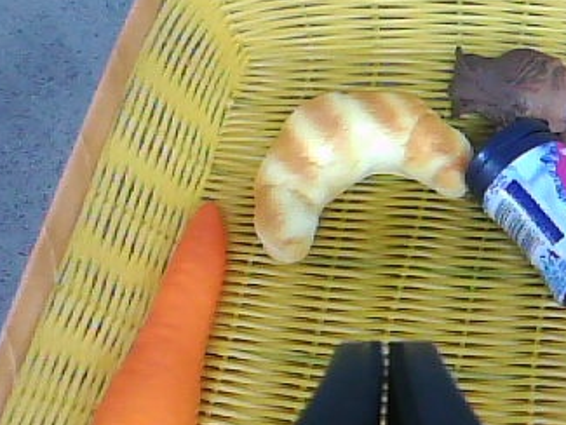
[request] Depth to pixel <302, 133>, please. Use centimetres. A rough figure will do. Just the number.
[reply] 42
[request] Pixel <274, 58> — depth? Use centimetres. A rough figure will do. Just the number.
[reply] 48
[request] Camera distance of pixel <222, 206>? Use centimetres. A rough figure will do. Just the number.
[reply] 44
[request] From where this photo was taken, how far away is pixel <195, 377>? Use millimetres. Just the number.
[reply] 385
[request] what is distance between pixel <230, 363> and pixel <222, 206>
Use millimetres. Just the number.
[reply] 83
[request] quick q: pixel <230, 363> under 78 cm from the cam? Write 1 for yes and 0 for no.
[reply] 1
